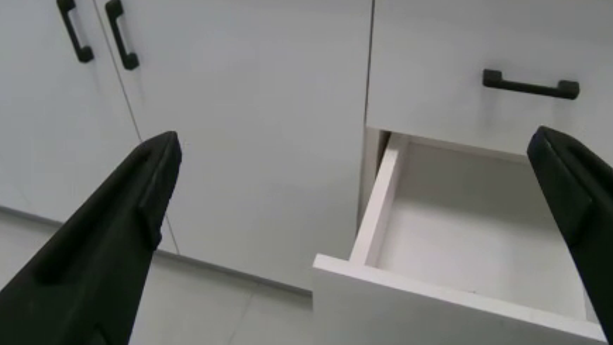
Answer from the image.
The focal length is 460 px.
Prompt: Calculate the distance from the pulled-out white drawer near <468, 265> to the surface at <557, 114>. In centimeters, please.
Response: 25.1

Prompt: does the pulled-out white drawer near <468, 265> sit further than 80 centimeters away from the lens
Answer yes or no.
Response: No

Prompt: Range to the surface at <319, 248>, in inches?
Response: 32.1

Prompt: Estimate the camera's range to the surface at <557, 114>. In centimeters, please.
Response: 52.4

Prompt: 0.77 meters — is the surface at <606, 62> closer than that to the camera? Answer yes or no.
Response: Yes

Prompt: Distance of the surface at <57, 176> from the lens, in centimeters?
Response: 94.3

